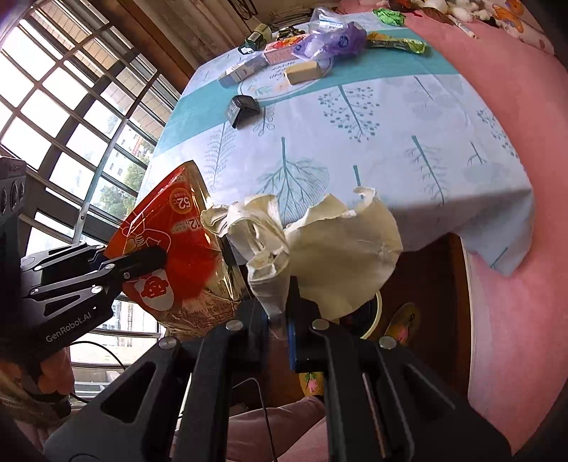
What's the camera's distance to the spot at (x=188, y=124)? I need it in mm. 426
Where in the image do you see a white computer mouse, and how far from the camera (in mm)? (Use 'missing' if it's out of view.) missing
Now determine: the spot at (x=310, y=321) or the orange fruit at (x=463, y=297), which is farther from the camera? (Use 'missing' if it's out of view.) missing
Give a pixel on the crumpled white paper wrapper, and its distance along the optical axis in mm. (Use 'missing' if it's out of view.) (x=330, y=256), 110 mm
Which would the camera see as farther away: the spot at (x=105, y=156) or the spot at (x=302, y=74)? spot at (x=105, y=156)
